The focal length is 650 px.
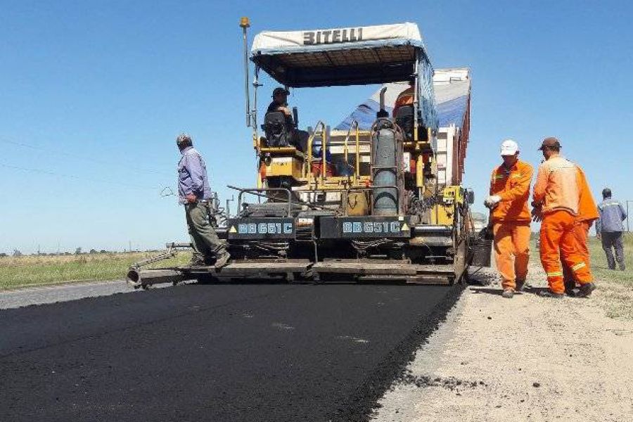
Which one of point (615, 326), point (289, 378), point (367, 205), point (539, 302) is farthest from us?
point (367, 205)

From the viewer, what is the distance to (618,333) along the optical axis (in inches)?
178

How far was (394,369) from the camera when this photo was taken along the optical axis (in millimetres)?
3180

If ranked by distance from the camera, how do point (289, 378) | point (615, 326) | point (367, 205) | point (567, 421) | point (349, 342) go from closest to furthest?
point (567, 421) → point (289, 378) → point (349, 342) → point (615, 326) → point (367, 205)

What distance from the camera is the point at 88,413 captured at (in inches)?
96.0

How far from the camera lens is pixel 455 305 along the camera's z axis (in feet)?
19.4

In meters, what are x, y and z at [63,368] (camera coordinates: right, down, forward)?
(-1.20, 0.75, 3.11)

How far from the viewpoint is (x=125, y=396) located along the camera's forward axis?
265 cm

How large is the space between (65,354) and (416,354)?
1.87 m

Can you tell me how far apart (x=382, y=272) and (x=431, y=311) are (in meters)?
2.19

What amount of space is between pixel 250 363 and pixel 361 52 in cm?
645

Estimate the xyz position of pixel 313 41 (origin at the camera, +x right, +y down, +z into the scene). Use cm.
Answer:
(-4, -228, 879)

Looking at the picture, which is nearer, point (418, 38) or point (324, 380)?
point (324, 380)

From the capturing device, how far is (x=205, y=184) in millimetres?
7734

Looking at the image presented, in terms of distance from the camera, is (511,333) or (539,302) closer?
(511,333)

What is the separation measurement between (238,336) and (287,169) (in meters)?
4.78

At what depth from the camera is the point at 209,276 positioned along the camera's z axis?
7.95 metres

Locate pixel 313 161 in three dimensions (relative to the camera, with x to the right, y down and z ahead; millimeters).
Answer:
(-44, -685, 9031)

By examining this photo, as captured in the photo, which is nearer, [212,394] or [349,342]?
[212,394]

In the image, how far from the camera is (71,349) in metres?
3.55

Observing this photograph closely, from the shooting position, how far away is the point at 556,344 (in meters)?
4.02

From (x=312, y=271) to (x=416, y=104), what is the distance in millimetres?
2619

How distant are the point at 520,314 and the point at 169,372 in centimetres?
335
